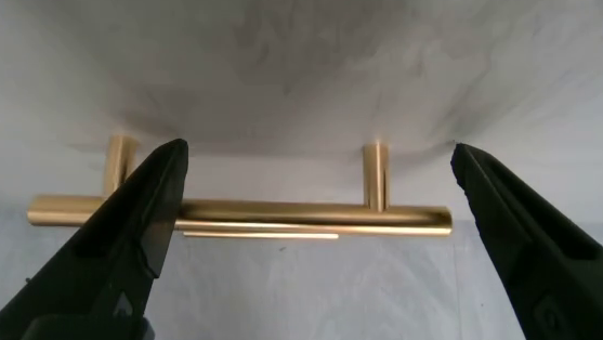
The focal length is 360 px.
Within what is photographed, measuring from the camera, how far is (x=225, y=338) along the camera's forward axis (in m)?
0.499

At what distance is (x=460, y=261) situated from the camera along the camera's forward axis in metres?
0.545

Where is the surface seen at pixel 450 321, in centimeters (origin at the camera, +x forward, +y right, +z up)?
(52.1, 22.0, -22.3)

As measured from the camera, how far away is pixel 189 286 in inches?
20.23

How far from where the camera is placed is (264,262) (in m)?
0.527

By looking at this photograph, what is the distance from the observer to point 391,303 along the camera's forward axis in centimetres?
52.3

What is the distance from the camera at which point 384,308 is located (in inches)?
20.50

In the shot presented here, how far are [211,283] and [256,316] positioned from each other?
0.265ft

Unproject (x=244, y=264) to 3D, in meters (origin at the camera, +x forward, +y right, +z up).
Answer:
(0.525, -0.086, -0.141)

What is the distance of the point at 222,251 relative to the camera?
528mm

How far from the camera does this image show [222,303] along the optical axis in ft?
1.674

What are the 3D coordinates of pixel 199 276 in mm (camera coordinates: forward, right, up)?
(518, -150, -157)

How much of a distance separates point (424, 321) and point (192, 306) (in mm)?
340

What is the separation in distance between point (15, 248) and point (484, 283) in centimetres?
70.9

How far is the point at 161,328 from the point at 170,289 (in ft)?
0.172

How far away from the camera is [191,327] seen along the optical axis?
0.501 m

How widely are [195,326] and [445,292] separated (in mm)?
371

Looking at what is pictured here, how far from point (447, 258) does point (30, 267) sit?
62.5cm
